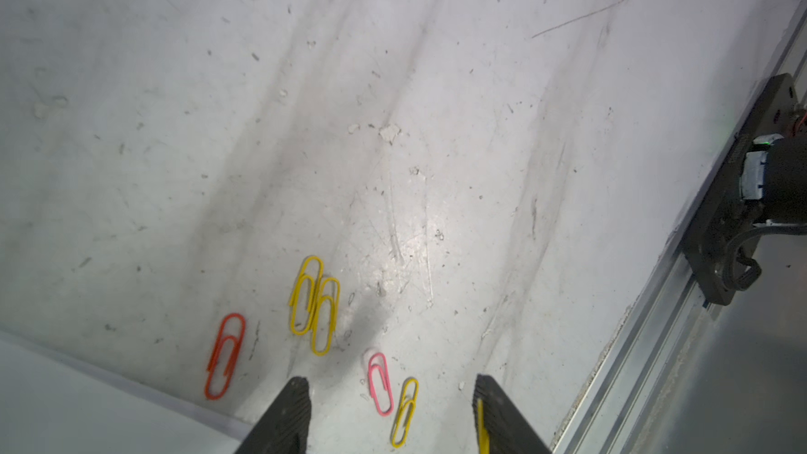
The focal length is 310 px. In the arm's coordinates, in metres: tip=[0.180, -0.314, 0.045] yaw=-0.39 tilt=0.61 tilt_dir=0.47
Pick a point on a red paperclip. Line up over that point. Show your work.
Red paperclip: at (237, 341)
Going straight down, the gripper lands at: (353, 349)
Error right in the image ~ -0.042 m
Error up in the image ~ 0.011 m
Image right, in the arm's axes = (cos(yaw), sin(yaw)) = (cos(-0.39), sin(-0.39)) = (0.925, -0.380)
Image up, in the arm's axes = (-sin(yaw), cos(yaw)) = (0.380, 0.925)
Move = error right * image right + error up * image up = -0.042 * (0.925, -0.380) + 0.011 * (0.380, 0.925) = (-0.035, 0.026) m
Target = tip + move = (0.180, -0.314) + (-0.035, 0.026) = (0.145, -0.288) m
Length of the move = sqrt((-0.035)**2 + 0.026**2) = 0.044 m
Lined up before moving (within 0.02 m)? 0.044 >= 0.02, so no
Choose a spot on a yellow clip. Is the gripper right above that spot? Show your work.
Yellow clip: at (407, 403)
Going straight down, the gripper lands at: (353, 349)
Error right in the image ~ 0.025 m
Error up in the image ~ -0.027 m
Image right, in the arm's axes = (cos(yaw), sin(yaw)) = (cos(-0.39), sin(-0.39)) = (0.925, -0.380)
Image up, in the arm's axes = (-sin(yaw), cos(yaw)) = (0.380, 0.925)
Move = error right * image right + error up * image up = 0.025 * (0.925, -0.380) + (-0.027) * (0.380, 0.925) = (0.013, -0.034) m
Target = tip + move = (0.180, -0.314) + (0.013, -0.034) = (0.193, -0.348) m
Length of the move = sqrt(0.013**2 + (-0.034)**2) = 0.036 m
Lined up (within 0.02 m)? 0.036 >= 0.02, so no
